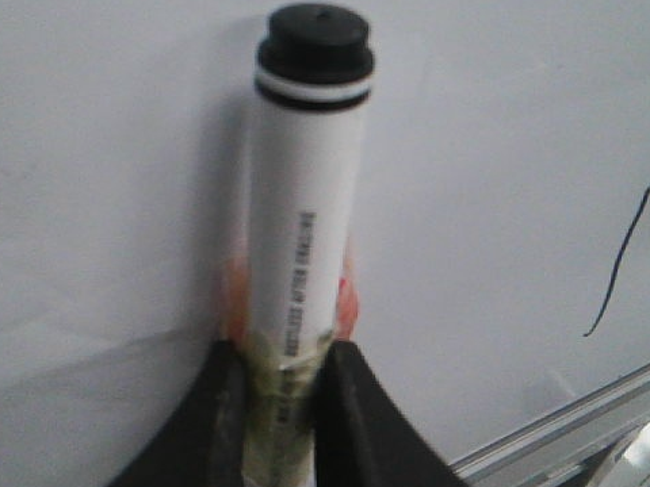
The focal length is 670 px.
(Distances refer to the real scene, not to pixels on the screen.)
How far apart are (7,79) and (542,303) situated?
16.6cm

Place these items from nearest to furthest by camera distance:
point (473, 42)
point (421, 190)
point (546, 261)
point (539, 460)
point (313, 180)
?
point (313, 180) < point (473, 42) < point (421, 190) < point (546, 261) < point (539, 460)

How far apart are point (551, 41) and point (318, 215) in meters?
0.065

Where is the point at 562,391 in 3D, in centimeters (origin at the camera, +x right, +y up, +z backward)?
(9.4, -5.8, -27.7)

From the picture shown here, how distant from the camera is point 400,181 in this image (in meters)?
0.129

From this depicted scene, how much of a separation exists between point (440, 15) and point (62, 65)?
0.190 feet

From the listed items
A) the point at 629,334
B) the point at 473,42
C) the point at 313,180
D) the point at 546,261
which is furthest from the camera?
the point at 629,334

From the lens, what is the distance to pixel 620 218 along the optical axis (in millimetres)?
189

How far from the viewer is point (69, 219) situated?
0.318 ft

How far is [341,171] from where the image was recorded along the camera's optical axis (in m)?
0.084

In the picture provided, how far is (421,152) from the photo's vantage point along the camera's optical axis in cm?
12.6

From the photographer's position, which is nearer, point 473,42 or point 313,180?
point 313,180

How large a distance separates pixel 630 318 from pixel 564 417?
0.068m

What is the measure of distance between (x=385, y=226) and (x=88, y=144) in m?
0.066

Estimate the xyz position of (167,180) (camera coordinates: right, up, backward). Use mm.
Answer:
(-24, 10, -101)

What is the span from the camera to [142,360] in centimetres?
12.9

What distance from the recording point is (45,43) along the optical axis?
0.077 m

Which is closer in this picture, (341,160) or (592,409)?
(341,160)

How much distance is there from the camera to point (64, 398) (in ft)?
0.412

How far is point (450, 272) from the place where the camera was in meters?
0.163

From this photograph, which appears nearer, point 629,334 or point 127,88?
point 127,88

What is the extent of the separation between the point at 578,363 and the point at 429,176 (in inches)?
6.25

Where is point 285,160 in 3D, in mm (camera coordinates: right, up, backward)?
(-5, 10, -82)
